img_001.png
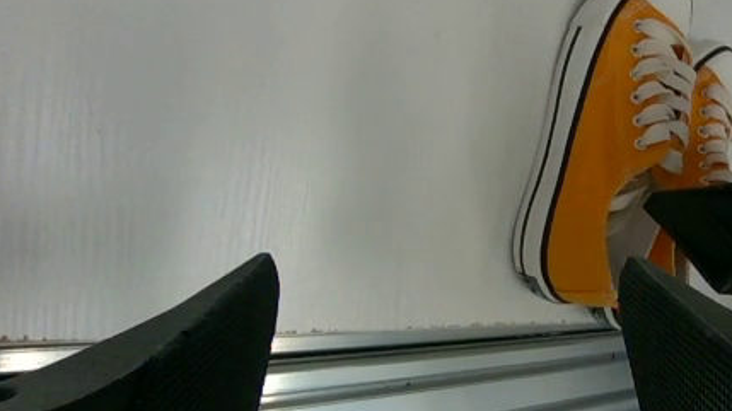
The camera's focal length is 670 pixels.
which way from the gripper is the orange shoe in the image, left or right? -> right
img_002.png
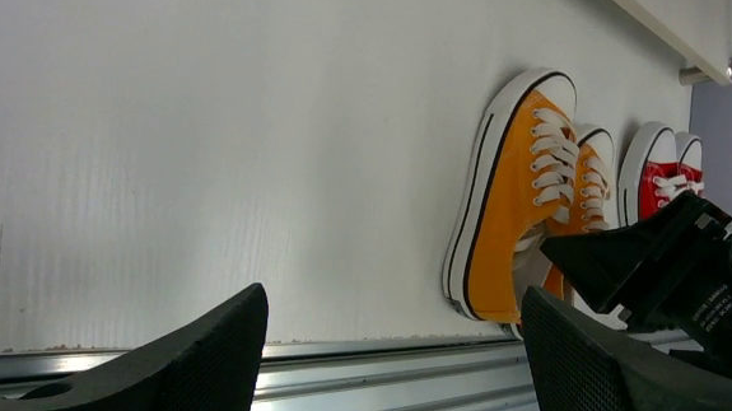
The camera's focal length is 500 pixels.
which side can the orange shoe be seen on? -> right
